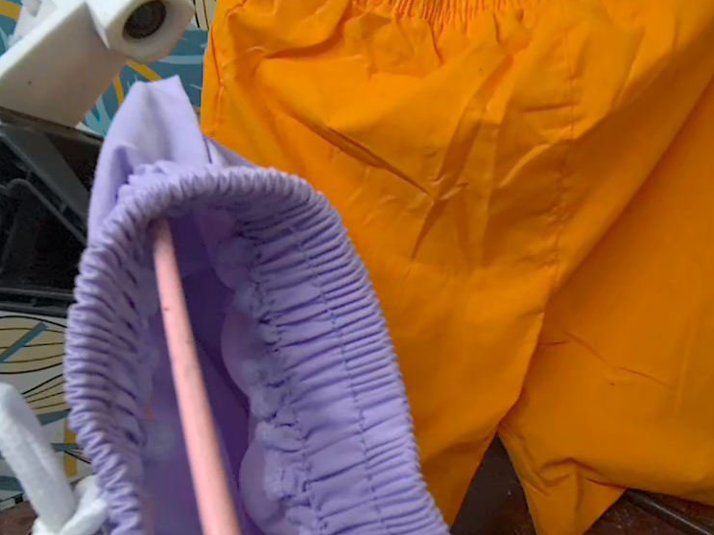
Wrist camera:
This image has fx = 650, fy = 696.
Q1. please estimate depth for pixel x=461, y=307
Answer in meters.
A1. 0.560

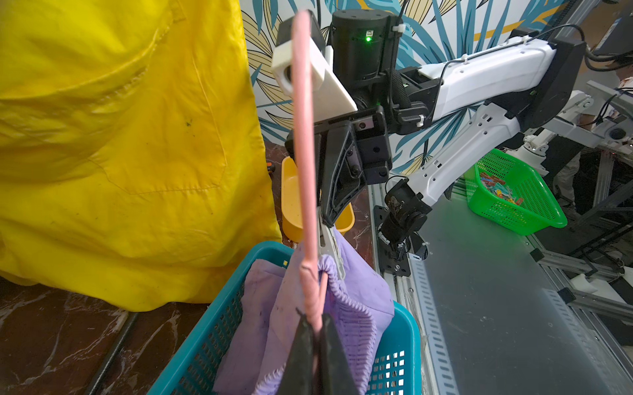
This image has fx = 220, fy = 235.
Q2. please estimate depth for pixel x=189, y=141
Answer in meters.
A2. 0.229

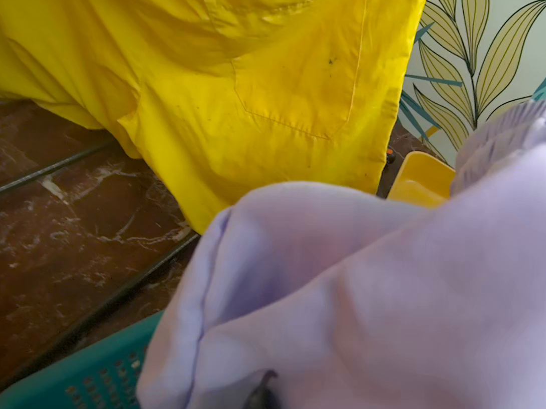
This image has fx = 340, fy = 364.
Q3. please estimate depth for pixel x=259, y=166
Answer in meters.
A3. 0.392

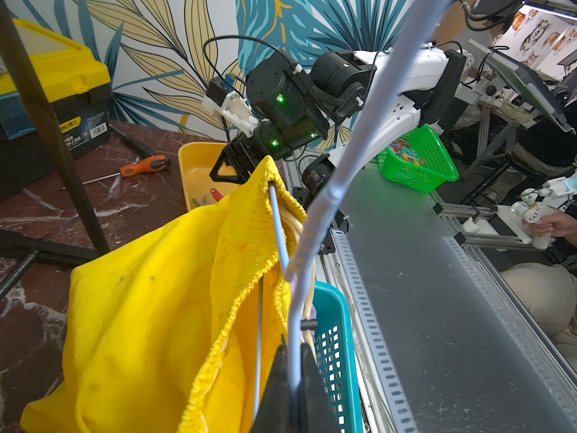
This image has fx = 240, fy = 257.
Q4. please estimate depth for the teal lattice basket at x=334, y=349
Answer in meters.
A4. 0.324

